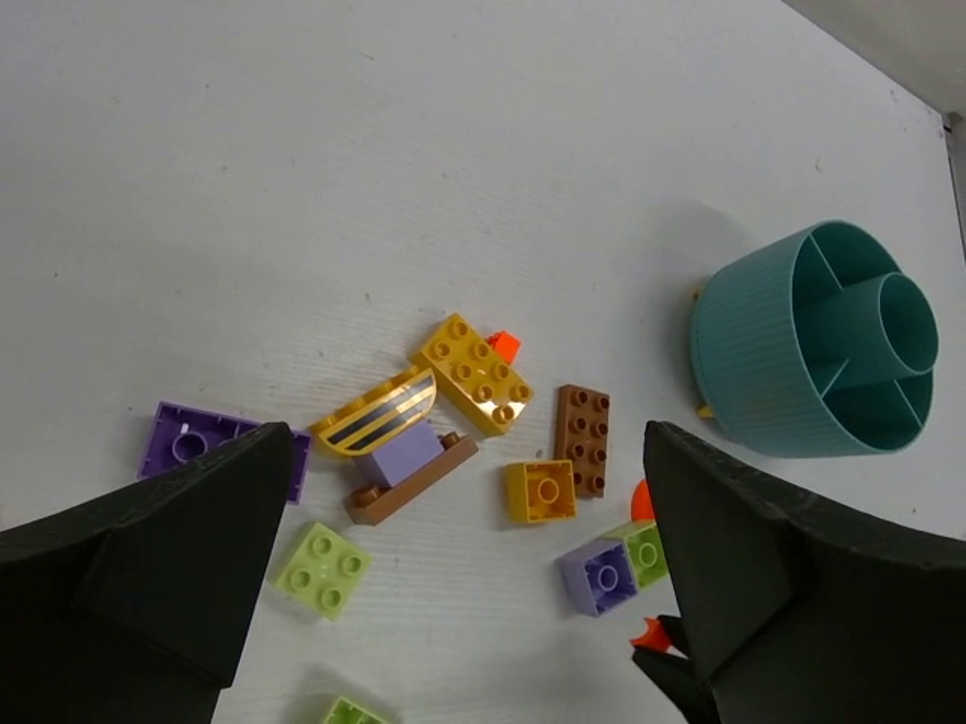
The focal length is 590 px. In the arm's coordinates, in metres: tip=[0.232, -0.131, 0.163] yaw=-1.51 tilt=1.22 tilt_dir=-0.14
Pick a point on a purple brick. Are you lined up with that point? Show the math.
Purple brick: at (598, 573)
Going straight down, the gripper lands at: (320, 484)
Offset right in the picture ≈ 0.149 m
Offset up in the picture ≈ -0.044 m
Picture right, in the arm's axes = (cos(yaw), sin(yaw)) = (cos(-1.51), sin(-1.51)) = (0.061, -0.998)
Picture up, in the arm's axes = (-sin(yaw), cos(yaw)) = (0.998, 0.061)
Move = offset right × picture right + offset up × picture up = 0.149 × (0.061, -0.998) + (-0.044) × (0.998, 0.061) = (-0.035, -0.151) m
New position = tip + move = (0.232, -0.131) + (-0.035, -0.151) = (0.197, -0.282) m
Distance to move = √((-0.035)² + (-0.151)²) = 0.155 m
Lined up (within 0.02 m)? 0.155 ≥ 0.02, so no
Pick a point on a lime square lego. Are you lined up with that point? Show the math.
Lime square lego: at (320, 576)
Going straight down, the gripper lands at: (320, 484)
Offset right in the picture ≈ 0.000 m
Offset up in the picture ≈ -0.041 m
Picture right, in the arm's axes = (cos(yaw), sin(yaw)) = (cos(-1.51), sin(-1.51)) = (0.061, -0.998)
Picture up, in the arm's axes = (-sin(yaw), cos(yaw)) = (0.998, 0.061)
Move = offset right × picture right + offset up × picture up = 0.000 × (0.061, -0.998) + (-0.041) × (0.998, 0.061) = (-0.041, -0.003) m
New position = tip + move = (0.232, -0.131) + (-0.041, -0.003) = (0.191, -0.134) m
Distance to move = √((-0.041)² + (-0.003)²) = 0.041 m
Lined up (within 0.02 m)? 0.041 ≥ 0.02, so no
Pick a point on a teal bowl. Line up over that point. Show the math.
Teal bowl: at (817, 338)
Going straight down, the gripper lands at: (320, 484)
Offset right in the picture ≈ 0.275 m
Offset up in the picture ≈ 0.090 m
Picture right, in the arm's axes = (cos(yaw), sin(yaw)) = (cos(-1.51), sin(-1.51)) = (0.061, -0.998)
Picture up, in the arm's axes = (-sin(yaw), cos(yaw)) = (0.998, 0.061)
Move = offset right × picture right + offset up × picture up = 0.275 × (0.061, -0.998) + 0.090 × (0.998, 0.061) = (0.107, -0.269) m
New position = tip + move = (0.232, -0.131) + (0.107, -0.269) = (0.339, -0.400) m
Distance to move = √(0.107² + (-0.269)²) = 0.289 m
Lined up to begin with (within 0.02 m)? 0.289 ≥ 0.02, so no
